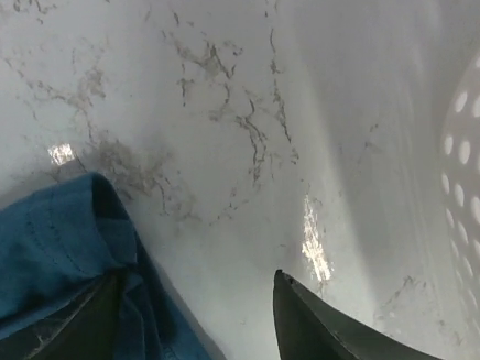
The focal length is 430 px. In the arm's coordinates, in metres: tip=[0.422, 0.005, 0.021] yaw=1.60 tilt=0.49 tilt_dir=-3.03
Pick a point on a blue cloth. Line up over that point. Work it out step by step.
Blue cloth: at (10, 265)
Where the gripper would land: (196, 272)
Error right in the picture ≈ -0.058 m
Error up in the picture ≈ 0.013 m
Picture right, in the arm's axes = (cos(yaw), sin(yaw)) = (cos(1.60), sin(1.60)) = (-0.029, 1.000)
Picture up, in the arm's axes = (-sin(yaw), cos(yaw)) = (-1.000, -0.029)
Move = error right · picture right + error up · picture up = -0.058 · (-0.029, 1.000) + 0.013 · (-1.000, -0.029) = (-0.011, -0.058) m
New position = tip + move = (0.422, 0.005) + (-0.011, -0.058) = (0.411, -0.053) m
Distance to move = √((-0.011)² + (-0.058)²) = 0.059 m
Lined up before moving (within 0.02 m)? 0.059 ≥ 0.02, so no
